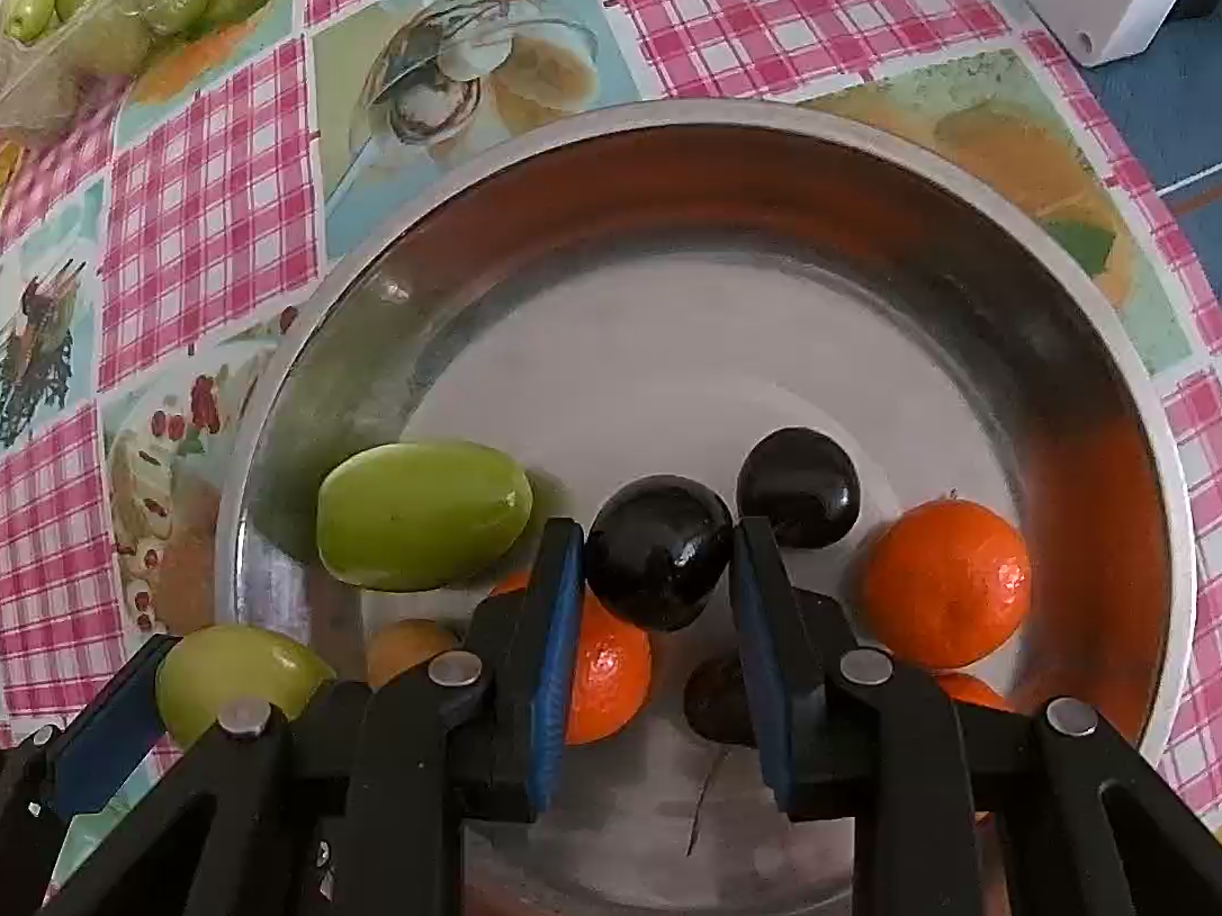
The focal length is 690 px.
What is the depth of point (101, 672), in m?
0.180
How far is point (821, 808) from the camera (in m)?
0.066
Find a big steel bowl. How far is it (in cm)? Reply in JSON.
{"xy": [878, 152], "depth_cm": 14.9}
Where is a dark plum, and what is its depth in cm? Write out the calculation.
Pixel: (799, 486)
Edges: (752, 449), (851, 529)
Size in the image = √((851 − 752)² + (529 − 449)²) = 127 px
Actual size ≈ 2.8 cm
Distance from the camera = focal length × actual size / size in the image = 690 × 2.8 / 127 = 15.2 cm
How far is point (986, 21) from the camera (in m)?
0.192
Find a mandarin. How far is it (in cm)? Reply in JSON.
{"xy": [948, 580], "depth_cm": 12.2}
